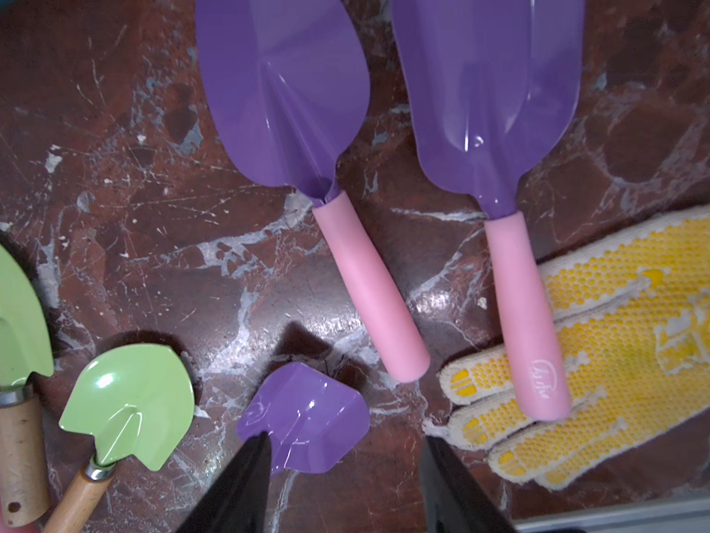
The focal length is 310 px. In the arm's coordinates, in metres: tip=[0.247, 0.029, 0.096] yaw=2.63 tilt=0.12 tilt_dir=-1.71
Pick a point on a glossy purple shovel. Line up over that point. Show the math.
Glossy purple shovel: at (491, 57)
Spot straight below the gripper: (352, 308)
Offset right in the image ~ 0.055 m
Offset up in the image ~ 0.115 m
Image right, in the arm's axes = (cos(yaw), sin(yaw)) = (cos(2.63), sin(2.63)) = (-0.872, 0.490)
Image up, in the arm's axes = (-sin(yaw), cos(yaw)) = (-0.490, -0.872)
Move = offset right * image right + offset up * image up = 0.055 * (-0.872, 0.490) + 0.115 * (-0.490, -0.872) = (-0.104, -0.073) m
New position = tip + move = (0.247, 0.029) + (-0.104, -0.073) = (0.143, -0.044) m
Length of the move = sqrt((-0.104)**2 + (-0.073)**2) = 0.127 m
Lined up already (within 0.02 m)? 0.127 >= 0.02, so no
